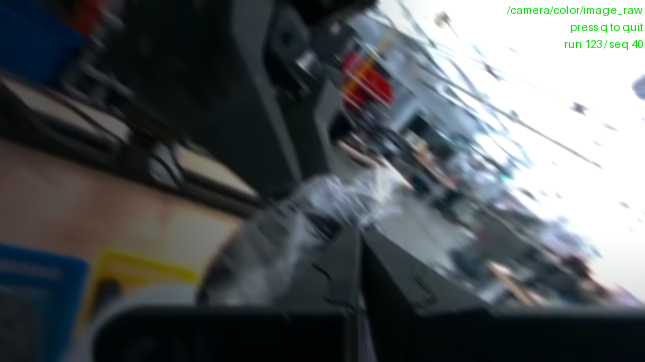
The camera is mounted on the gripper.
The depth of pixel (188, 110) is 11 centimeters.
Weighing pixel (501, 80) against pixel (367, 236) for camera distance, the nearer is pixel (367, 236).
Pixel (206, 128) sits 11 centimeters from the camera.
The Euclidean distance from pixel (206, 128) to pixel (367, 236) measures 6 centimeters.
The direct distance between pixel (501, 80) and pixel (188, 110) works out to 508 centimeters.
